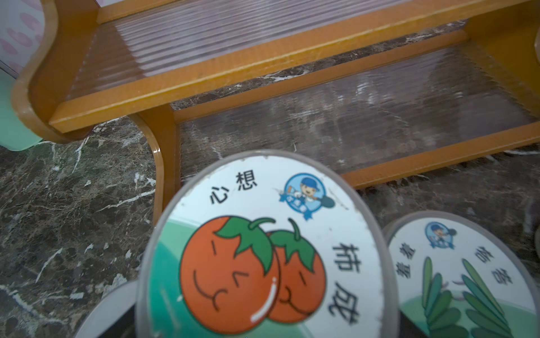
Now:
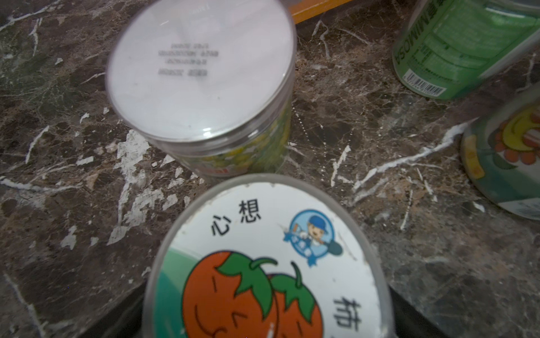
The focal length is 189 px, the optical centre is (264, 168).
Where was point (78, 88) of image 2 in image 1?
[93, 215]
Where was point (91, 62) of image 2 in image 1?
[109, 192]
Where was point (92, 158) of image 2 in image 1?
[82, 295]
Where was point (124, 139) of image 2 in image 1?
[111, 283]
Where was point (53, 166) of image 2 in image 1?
[53, 293]
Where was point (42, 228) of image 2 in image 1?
out of view
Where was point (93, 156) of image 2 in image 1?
[84, 293]
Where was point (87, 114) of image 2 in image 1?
[92, 245]
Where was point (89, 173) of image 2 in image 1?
[76, 310]
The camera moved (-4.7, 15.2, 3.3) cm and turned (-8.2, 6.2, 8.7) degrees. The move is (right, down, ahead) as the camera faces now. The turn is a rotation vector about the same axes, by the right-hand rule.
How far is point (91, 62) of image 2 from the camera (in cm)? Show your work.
Match in image 1: (109, 192)
Lens distortion: small, but non-square pixels can throw off triangulation
Depth by eye ~ 23.0 cm
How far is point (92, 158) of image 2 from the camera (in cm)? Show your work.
Match in image 1: (82, 295)
Lens distortion: small, but non-square pixels can throw off triangulation
Depth by eye ~ 18.9 cm
